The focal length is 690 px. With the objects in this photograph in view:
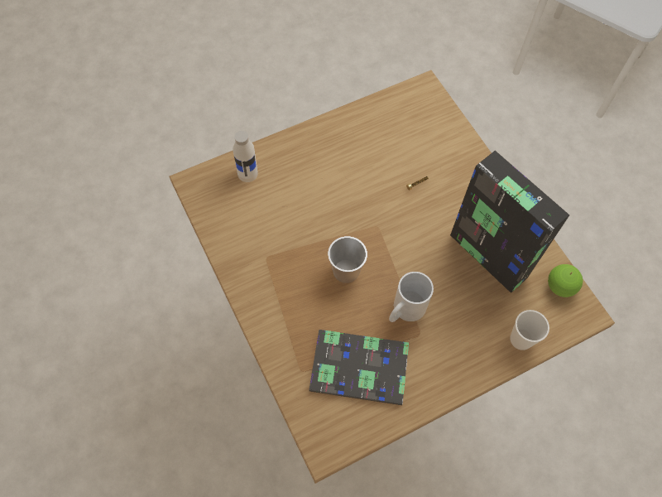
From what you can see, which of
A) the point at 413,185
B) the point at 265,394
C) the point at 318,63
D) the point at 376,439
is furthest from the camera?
the point at 318,63

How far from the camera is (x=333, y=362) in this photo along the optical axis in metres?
1.42

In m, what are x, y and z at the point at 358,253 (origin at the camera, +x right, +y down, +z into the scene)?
(0.060, 0.010, 1.490)

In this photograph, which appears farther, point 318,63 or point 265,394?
point 318,63

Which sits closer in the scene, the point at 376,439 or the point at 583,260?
the point at 376,439

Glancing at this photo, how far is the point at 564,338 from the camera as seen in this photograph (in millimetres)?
1468

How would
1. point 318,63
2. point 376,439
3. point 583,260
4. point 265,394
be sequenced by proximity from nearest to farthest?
point 376,439
point 265,394
point 583,260
point 318,63

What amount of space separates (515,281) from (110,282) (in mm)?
1527

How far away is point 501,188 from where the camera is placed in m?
1.29

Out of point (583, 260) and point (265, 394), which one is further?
point (583, 260)

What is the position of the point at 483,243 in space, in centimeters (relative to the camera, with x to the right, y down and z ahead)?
(32.5, -1.0, 147.3)

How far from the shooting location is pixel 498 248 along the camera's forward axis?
1434 millimetres

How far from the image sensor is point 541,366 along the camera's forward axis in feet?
7.65

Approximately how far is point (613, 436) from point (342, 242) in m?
1.32

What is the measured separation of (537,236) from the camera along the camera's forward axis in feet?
4.25

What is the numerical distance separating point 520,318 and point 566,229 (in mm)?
1258

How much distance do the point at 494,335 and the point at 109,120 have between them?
1904mm

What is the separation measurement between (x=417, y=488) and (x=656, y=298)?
109.0 centimetres

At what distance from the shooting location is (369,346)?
144.0 centimetres

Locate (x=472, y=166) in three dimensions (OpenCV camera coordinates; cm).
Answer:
(33.9, -19.5, 165.4)

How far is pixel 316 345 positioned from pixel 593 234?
59.90 inches

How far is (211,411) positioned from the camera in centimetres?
225.0

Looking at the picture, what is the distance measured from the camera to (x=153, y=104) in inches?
109.72
